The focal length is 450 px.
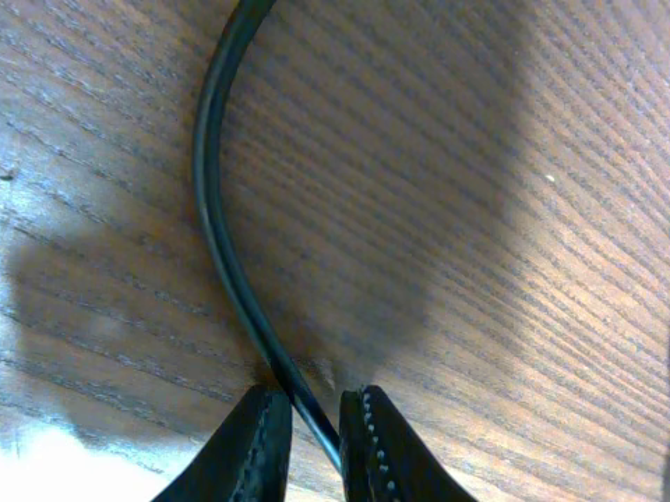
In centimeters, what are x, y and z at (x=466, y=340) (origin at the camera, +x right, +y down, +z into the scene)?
(3.2, 2.2, 11.2)

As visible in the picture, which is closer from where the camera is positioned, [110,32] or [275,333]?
[110,32]

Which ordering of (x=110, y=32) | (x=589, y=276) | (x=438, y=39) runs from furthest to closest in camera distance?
(x=589, y=276) → (x=438, y=39) → (x=110, y=32)

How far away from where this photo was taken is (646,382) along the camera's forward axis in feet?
0.47

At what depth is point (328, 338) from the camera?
0.10 m

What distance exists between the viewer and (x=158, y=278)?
8.2cm

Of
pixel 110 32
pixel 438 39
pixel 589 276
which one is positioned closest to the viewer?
pixel 110 32

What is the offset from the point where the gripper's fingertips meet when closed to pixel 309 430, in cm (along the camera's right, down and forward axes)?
(-0.1, 0.7, 0.7)

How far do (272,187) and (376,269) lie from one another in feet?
0.10

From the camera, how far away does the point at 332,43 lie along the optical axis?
83 mm

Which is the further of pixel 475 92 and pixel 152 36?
pixel 475 92

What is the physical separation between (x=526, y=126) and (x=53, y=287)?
0.10 metres

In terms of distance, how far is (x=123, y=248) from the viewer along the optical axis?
3.07 inches

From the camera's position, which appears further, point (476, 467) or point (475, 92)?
point (476, 467)

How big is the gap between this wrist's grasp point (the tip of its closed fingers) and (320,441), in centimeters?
1.0

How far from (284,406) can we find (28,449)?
0.157 ft

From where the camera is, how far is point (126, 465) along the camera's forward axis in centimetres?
8.8

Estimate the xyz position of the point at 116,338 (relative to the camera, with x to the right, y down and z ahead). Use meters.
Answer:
(-0.040, 0.016, 0.081)

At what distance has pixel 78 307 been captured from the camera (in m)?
0.08

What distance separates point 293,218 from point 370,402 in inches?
1.48

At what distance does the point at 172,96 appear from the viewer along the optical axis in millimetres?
75

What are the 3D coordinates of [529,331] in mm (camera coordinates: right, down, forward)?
(50, 21, 120)

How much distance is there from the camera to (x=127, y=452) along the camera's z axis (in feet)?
0.29

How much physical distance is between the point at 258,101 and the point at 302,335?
0.05m

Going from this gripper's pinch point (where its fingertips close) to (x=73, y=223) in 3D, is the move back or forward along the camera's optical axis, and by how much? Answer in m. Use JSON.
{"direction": "back", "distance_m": 0.021}

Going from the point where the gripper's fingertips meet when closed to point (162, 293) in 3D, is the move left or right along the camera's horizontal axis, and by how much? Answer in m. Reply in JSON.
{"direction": "left", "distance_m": 0.027}

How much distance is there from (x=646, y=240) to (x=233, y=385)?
0.381 ft
